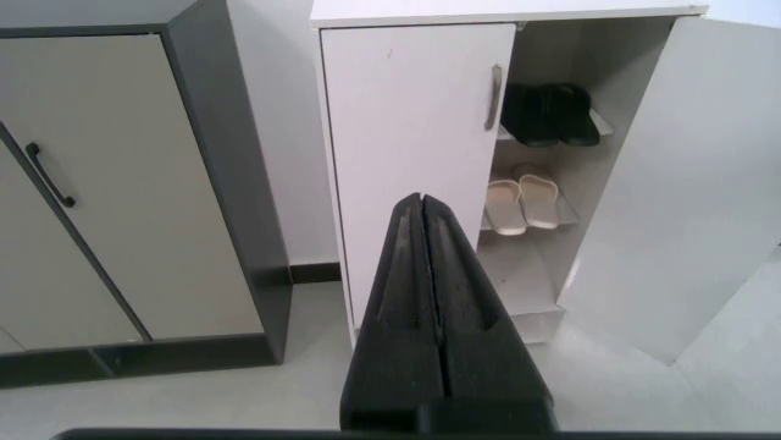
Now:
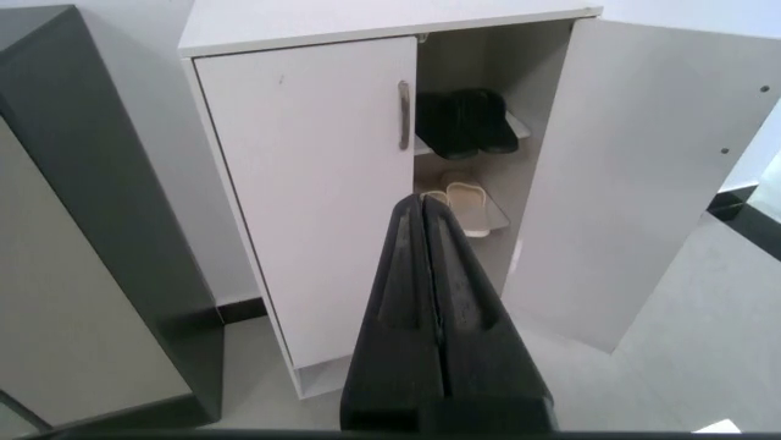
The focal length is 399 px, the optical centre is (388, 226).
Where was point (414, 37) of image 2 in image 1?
[513, 24]
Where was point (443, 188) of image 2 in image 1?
[516, 179]
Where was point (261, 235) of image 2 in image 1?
[348, 195]
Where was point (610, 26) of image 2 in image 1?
[713, 25]
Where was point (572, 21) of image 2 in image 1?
[674, 18]
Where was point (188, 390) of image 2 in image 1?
[262, 331]
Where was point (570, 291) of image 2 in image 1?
[634, 294]
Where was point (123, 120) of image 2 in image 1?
[241, 85]
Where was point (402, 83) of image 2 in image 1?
[496, 67]
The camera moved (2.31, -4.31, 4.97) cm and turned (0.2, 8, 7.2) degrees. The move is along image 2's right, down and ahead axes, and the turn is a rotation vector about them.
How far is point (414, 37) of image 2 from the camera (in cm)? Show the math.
Same point in image 1: (513, 24)
Lens distortion: small
With the camera's turn undone = (513, 24) rotated by (-0.2, -8, -7.2) degrees = (429, 21)
Shift in y = 21 − 37 = -16 px
Pixels from centre = 21 − 226 = -205 px
Depth = (focal length × move down − pixels from centre × move ahead) ÷ shift = (399 × (-4.31) − (-205) × 4.97) ÷ (-16) = (-1719.69 − (-1018.85)) ÷ (-16) = -700.84 ÷ (-16) = 43.8 cm
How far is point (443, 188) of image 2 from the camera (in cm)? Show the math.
Same point in image 1: (516, 179)
Lens distortion: small
With the camera's turn undone = (516, 179) rotated by (-0.2, -8, -7.2) degrees = (450, 170)
Shift in y = 170 − 188 = -18 px
Pixels from centre = 170 − 226 = -56 px
Depth = (focal length × move down − pixels from centre × move ahead) ÷ shift = (399 × (-4.31) − (-56) × 4.97) ÷ (-18) = (-1719.69 − (-278.32)) ÷ (-18) = -1441.37 ÷ (-18) = 80.1 cm
